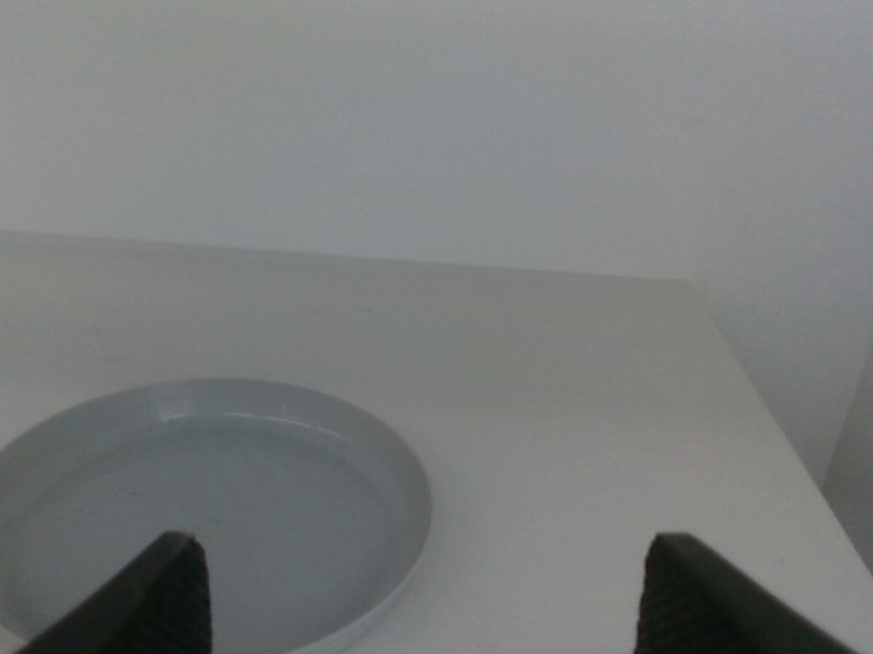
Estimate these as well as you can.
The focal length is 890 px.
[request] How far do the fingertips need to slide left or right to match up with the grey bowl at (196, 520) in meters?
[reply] left: 0.088 m
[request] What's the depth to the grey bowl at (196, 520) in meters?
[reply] 0.385 m
